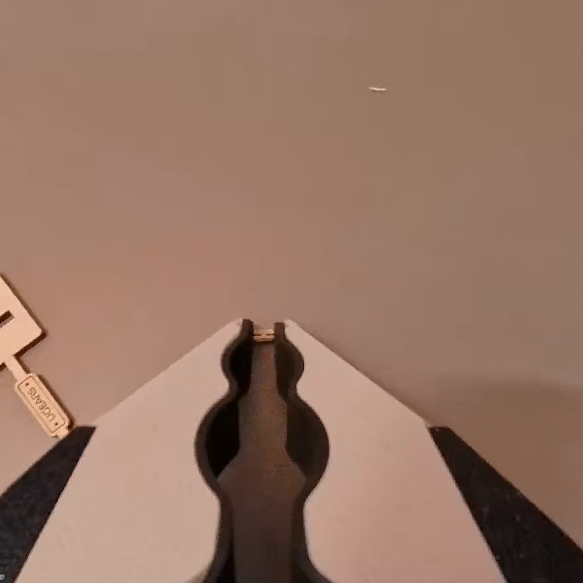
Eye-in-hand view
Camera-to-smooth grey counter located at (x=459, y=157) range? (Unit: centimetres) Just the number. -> 17.7
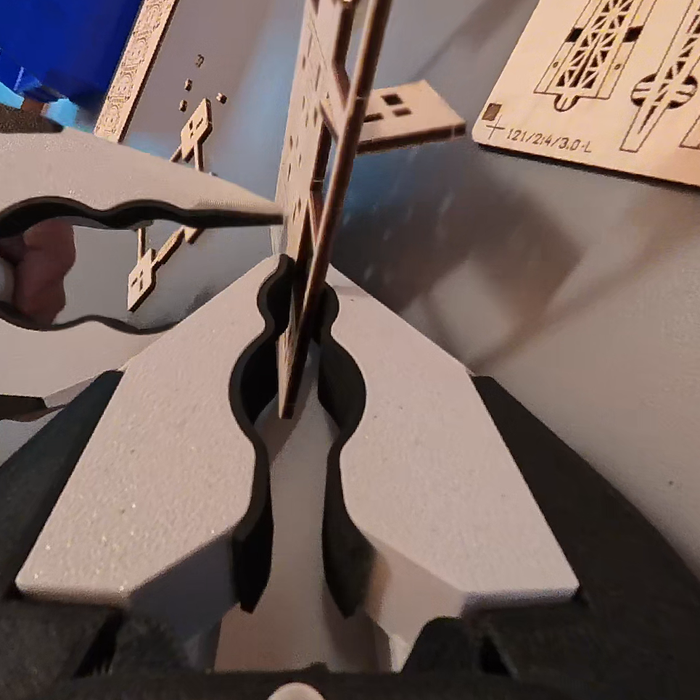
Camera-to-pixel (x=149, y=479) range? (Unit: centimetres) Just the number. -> 7.5
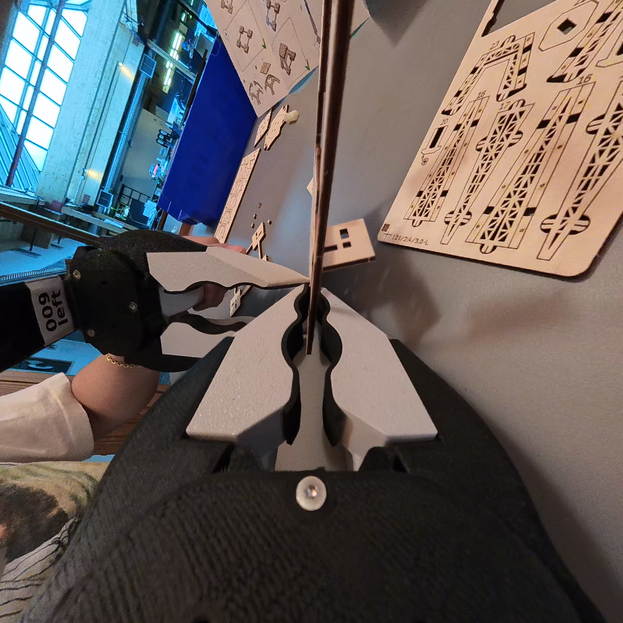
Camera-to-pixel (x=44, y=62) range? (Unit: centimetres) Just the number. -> 429.3
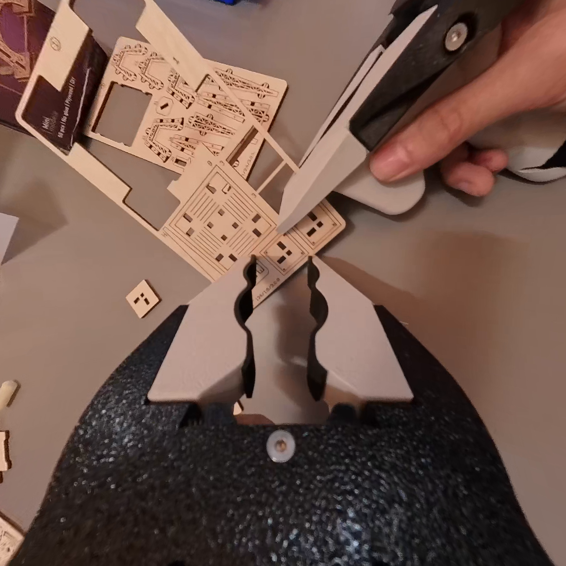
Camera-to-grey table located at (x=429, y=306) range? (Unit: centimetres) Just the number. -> 14.8
